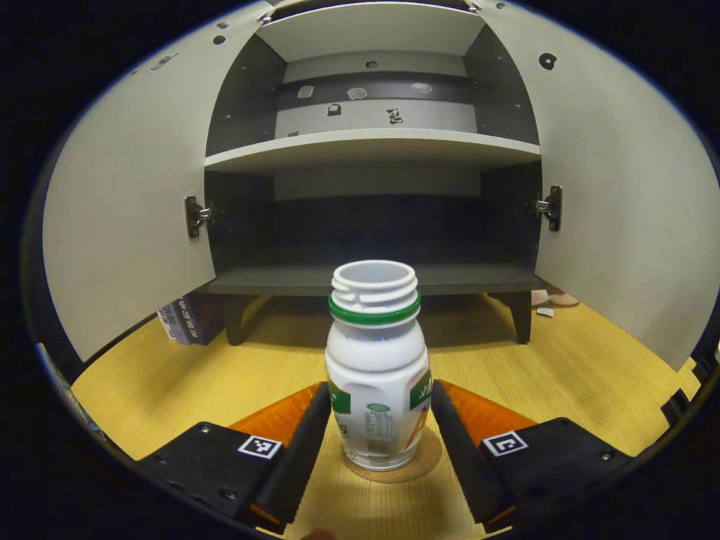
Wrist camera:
Question: Depth of the spot at (480, 433) from the viewer?
Answer: about 68mm

Question: Determine whether the spot at (457, 178) is positioned farther from the camera than the bottle @ (377, 376). True or false?
Answer: true

Question: How far is the spot at (397, 404) from where the picture was taken?
Answer: about 94mm

Question: Tell me the distance from the viewpoint to the spot at (427, 395).
Answer: about 108mm

